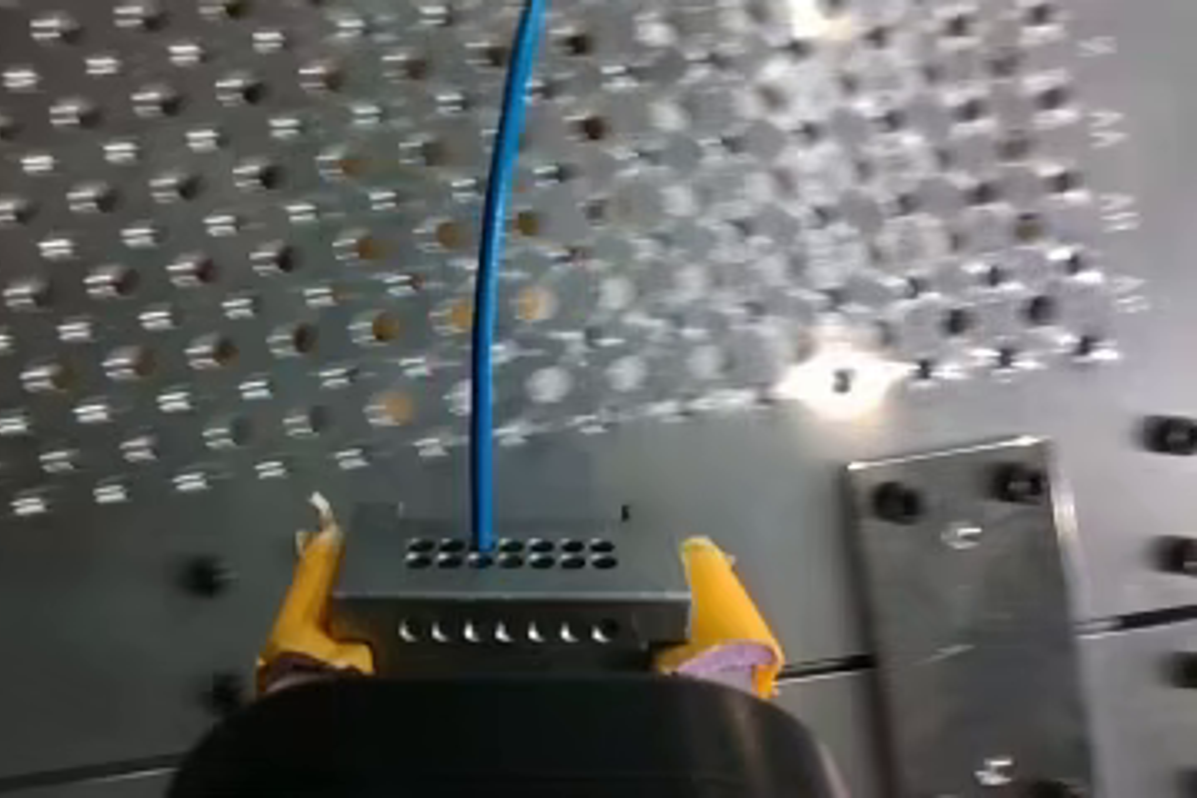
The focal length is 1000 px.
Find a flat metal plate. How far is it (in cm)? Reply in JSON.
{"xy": [969, 613], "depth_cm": 24.6}
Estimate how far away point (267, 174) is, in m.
0.24
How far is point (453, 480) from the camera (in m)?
0.25
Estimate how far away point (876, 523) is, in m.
0.24
